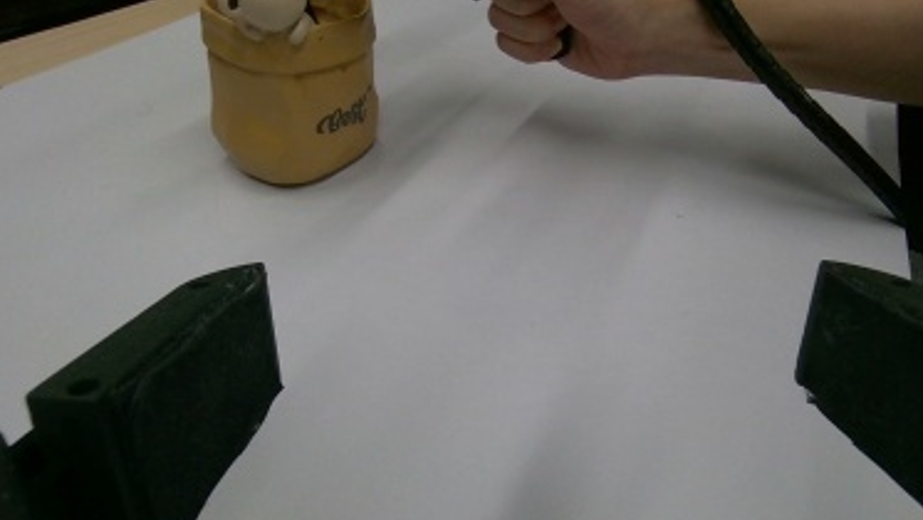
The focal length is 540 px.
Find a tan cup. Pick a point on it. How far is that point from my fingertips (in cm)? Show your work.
Where the fingertips would meet: pixel (548, 310), depth: about 11.2 cm
Tan cup: pixel (293, 90), depth: about 23.6 cm
Forward = object depth - fingertip depth = 23.6 - 11.2 = 12.4 cm
Right of the fingertips: about -10.1 cm
Down from the fingertips: about -9.0 cm
Distance = sqrt(forward^2 + right^2 + down^2) = sqrt(12.4^2 + (-10.1)^2 + (-9.0)^2) = 18.4 cm
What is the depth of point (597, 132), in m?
0.35
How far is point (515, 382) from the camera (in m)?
0.20
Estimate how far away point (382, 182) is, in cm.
28.4
